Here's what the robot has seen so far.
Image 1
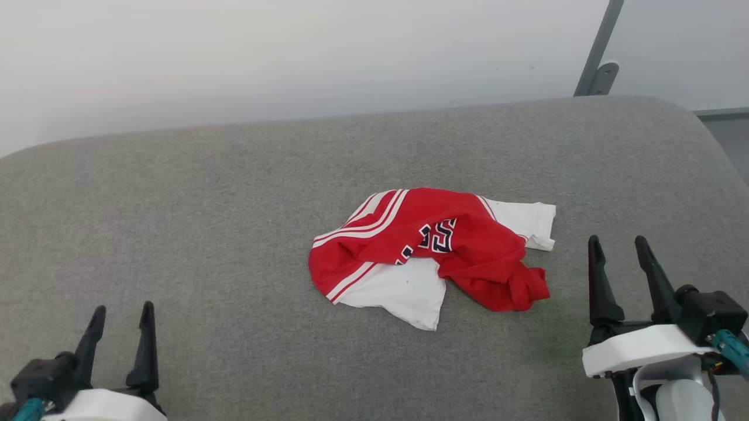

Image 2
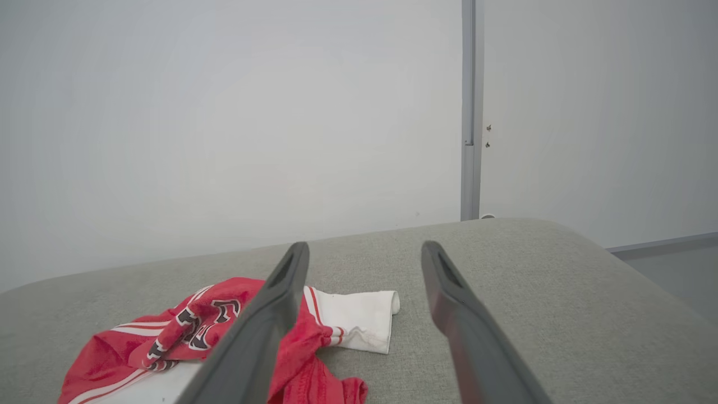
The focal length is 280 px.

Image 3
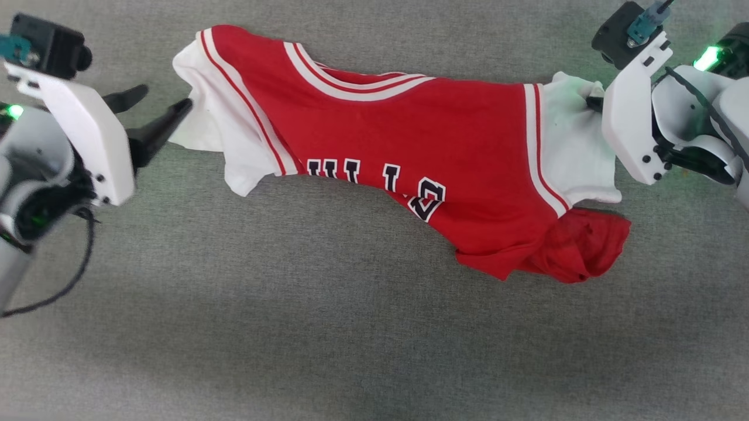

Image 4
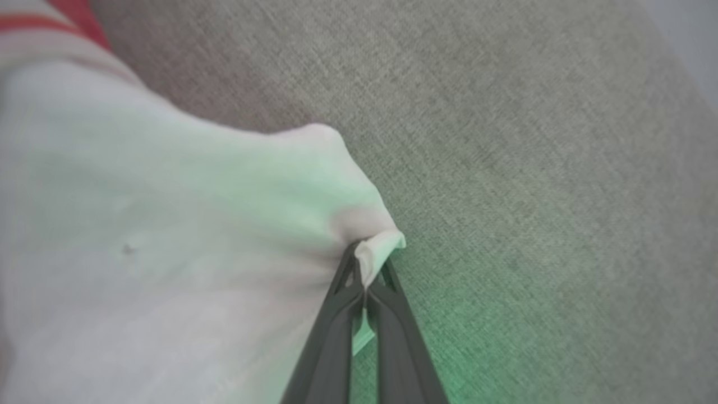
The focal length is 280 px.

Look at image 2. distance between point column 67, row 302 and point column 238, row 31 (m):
0.521
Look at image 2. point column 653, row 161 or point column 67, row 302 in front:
point column 67, row 302
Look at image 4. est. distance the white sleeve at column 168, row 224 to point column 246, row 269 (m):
0.026
